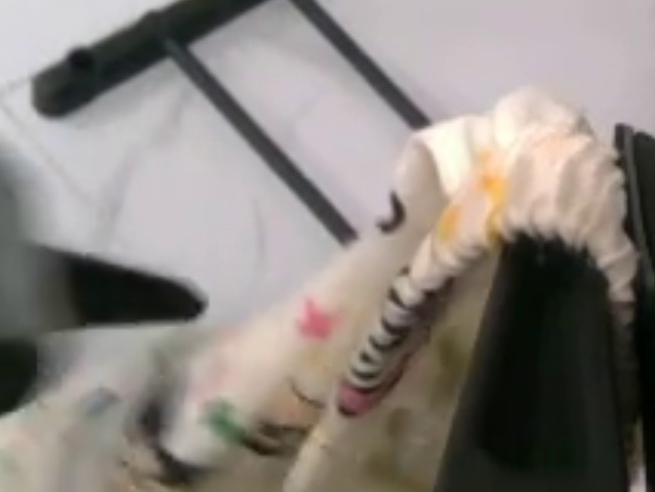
Question: What's the depth of point (481, 41) in this frame, in centimetres?
Answer: 110.0 cm

Question: Estimate depth: point (367, 72). (in centimetres)
Answer: 106.2 cm

Question: If I drew a straight line from point (78, 109) to point (290, 75), how long would it be, in centimetres?
Answer: 20.7 cm

Question: What's the distance to point (179, 23) from the camera position, in centimetres?
Answer: 103.1 cm

Question: Work out how far point (142, 16) is from the camera's viewpoint. (in centimetres)
Answer: 102.3 cm

Question: Kindly provide the distance between point (367, 72) and point (142, 16). (in centimetres)
Answer: 22.8 cm

Question: Find the depth of point (78, 109). (in centimetres)
Answer: 101.7 cm

Question: Could you estimate how far point (290, 75) is from the camera, in centimetres?
Answer: 105.7 cm

